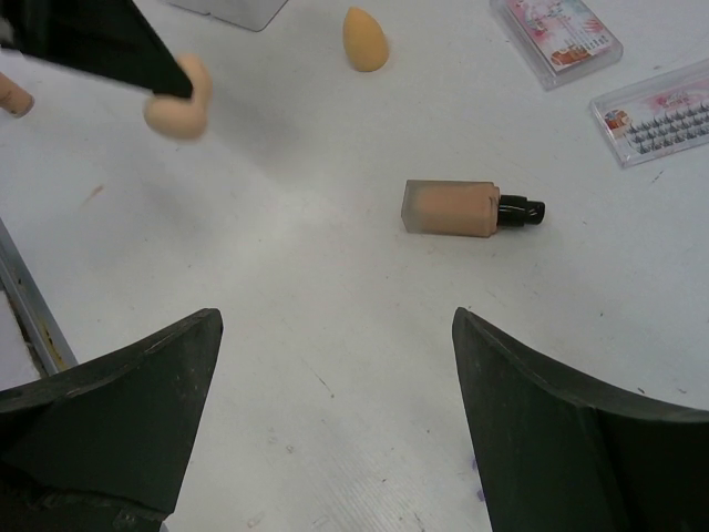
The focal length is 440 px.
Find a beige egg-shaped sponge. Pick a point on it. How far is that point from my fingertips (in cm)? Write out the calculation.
Where the fingertips would meet: at (336, 320), depth: about 14.9 cm
Beige egg-shaped sponge: at (362, 36), depth: about 40.1 cm
Ahead = object depth - fingertip depth = 40.1 - 14.9 = 25.2 cm
Right of the fingertips: about 1.4 cm
Down from the fingertips: about -23.6 cm
Distance = sqrt(ahead^2 + right^2 + down^2) = sqrt(25.2^2 + 1.4^2 + (-23.6)^2) = 34.6 cm
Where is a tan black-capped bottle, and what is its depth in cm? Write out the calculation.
Location: (439, 207)
Opposite edges: (402, 207), (544, 211)
Size in pixels = sqrt((544 - 402)^2 + (211 - 207)^2) = 142 px
Physical size: about 10.0 cm
Depth = focal length * physical size / size in pixels = 440 * 10.0 / 142 = 31.0 cm
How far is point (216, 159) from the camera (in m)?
0.439
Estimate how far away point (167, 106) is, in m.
0.271
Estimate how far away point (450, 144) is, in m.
0.369
